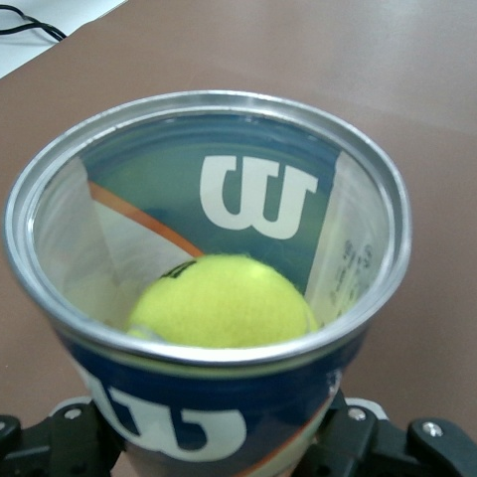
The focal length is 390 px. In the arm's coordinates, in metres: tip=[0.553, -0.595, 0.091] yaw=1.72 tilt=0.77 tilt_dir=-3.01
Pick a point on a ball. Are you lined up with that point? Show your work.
Ball: pixel (217, 300)
Going straight down, the gripper lands at: (225, 388)
Gap right in the image ≈ -0.001 m
Gap up in the image ≈ 0.018 m
Image right, in the arm's axes = (cos(yaw), sin(yaw)) = (cos(1.72), sin(1.72)) = (-0.149, 0.989)
Image up, in the arm's axes = (-sin(yaw), cos(yaw)) = (-0.989, -0.149)
Move = gap right * image right + gap up * image up = -0.001 * (-0.149, 0.989) + 0.018 * (-0.989, -0.149) = (-0.018, -0.004) m
New position = tip + move = (0.553, -0.595) + (-0.018, -0.004) = (0.535, -0.599) m
Length of the move = sqrt((-0.018)^2 + (-0.004)^2) = 0.018 m
Lined up (within 0.02 m)? 0.018 < 0.02, so yes
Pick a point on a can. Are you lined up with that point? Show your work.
Can: pixel (168, 179)
Going straight down, the gripper lands at: (225, 388)
Gap right in the image ≈ -0.017 m
Gap up in the image ≈ 0.045 m
Image right, in the arm's axes = (cos(yaw), sin(yaw)) = (cos(1.72), sin(1.72)) = (-0.149, 0.989)
Image up, in the arm's axes = (-sin(yaw), cos(yaw)) = (-0.989, -0.149)
Move = gap right * image right + gap up * image up = -0.017 * (-0.149, 0.989) + 0.045 * (-0.989, -0.149) = (-0.042, -0.024) m
New position = tip + move = (0.553, -0.595) + (-0.042, -0.024) = (0.511, -0.619) m
Length of the move = sqrt((-0.042)^2 + (-0.024)^2) = 0.048 m
Lined up (within 0.02 m)? 0.048 >= 0.02, so no
